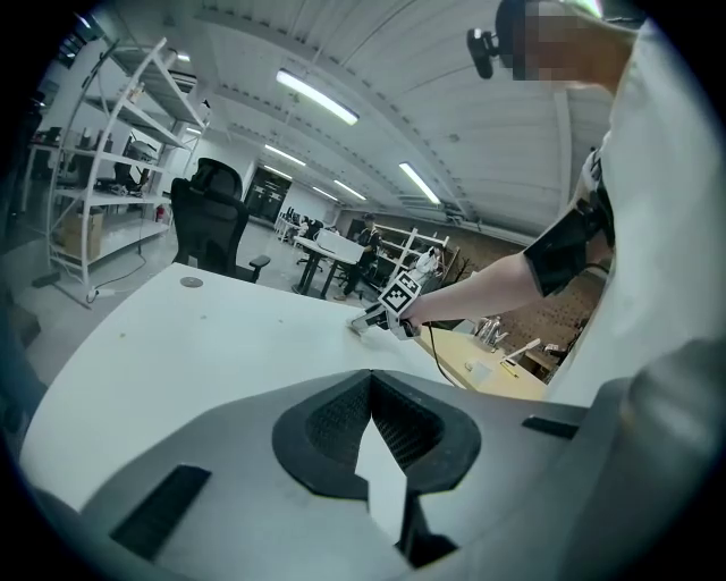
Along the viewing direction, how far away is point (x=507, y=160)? 61 in.
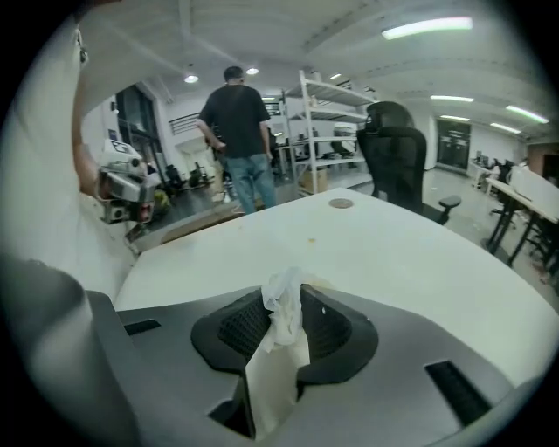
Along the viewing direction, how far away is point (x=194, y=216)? 80 in.
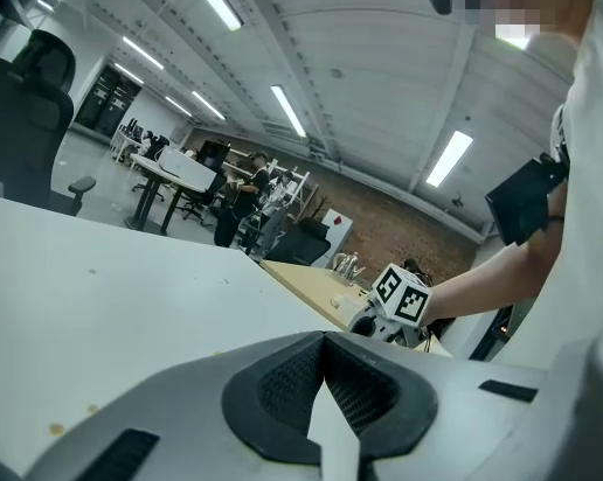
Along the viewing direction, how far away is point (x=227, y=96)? 137 in.
